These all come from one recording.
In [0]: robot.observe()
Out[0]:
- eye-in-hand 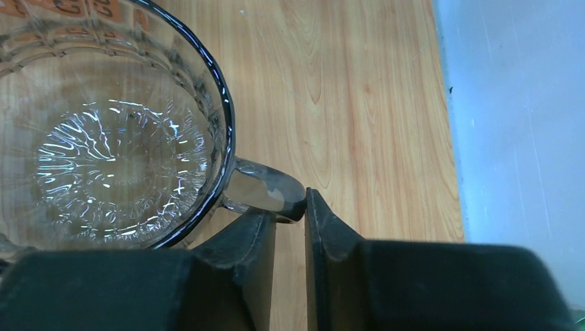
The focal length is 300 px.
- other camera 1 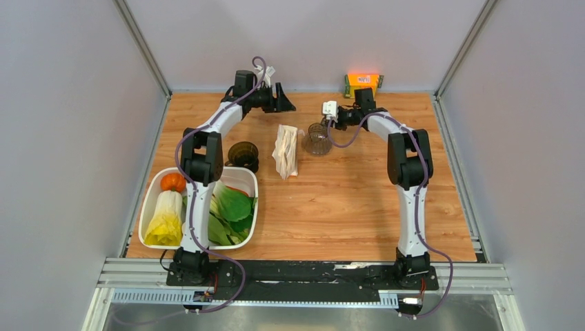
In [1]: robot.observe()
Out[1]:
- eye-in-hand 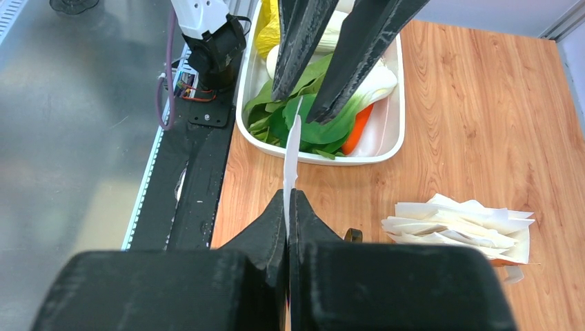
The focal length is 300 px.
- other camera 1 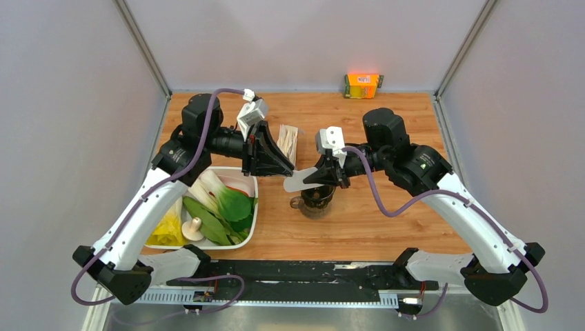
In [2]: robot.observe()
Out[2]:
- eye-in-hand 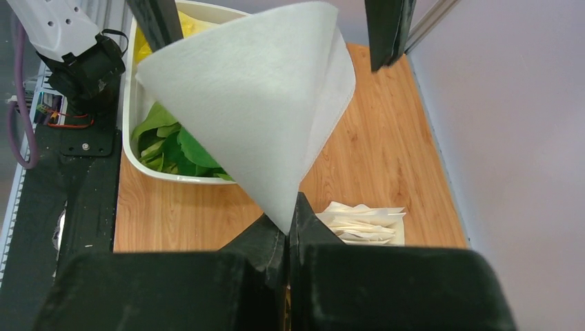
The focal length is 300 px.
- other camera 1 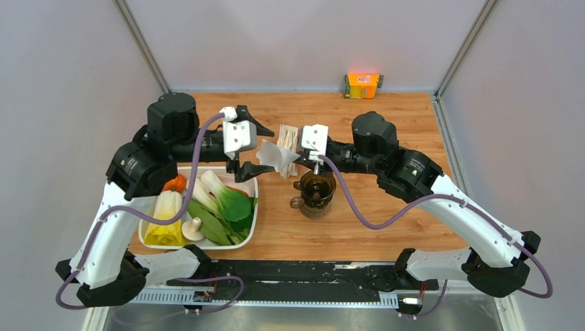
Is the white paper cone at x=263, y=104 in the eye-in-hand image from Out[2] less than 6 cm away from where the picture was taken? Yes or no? No
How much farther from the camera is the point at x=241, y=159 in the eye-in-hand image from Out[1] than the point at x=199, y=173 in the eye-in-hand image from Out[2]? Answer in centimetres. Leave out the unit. 9.2
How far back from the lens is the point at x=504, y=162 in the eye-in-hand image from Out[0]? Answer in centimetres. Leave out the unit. 26.8
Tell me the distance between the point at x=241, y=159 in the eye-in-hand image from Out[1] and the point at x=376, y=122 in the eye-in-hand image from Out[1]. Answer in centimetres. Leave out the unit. 26.1
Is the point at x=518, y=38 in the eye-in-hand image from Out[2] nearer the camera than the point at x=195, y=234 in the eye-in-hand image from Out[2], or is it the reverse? point at x=195, y=234 in the eye-in-hand image from Out[2]
